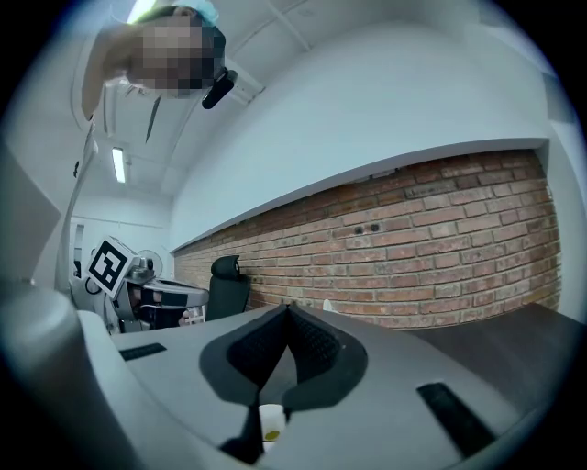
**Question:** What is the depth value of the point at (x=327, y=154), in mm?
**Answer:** about 560 mm

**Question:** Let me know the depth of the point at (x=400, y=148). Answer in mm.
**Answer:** about 379 mm

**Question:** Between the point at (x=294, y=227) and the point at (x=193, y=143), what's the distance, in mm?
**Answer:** about 2479 mm

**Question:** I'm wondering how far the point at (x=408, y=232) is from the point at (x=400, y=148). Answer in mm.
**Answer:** about 326 mm

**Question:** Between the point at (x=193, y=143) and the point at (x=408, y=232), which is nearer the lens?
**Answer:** the point at (x=408, y=232)

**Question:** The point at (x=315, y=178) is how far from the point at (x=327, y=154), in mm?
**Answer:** about 125 mm

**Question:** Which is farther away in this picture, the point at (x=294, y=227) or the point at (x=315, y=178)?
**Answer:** the point at (x=294, y=227)

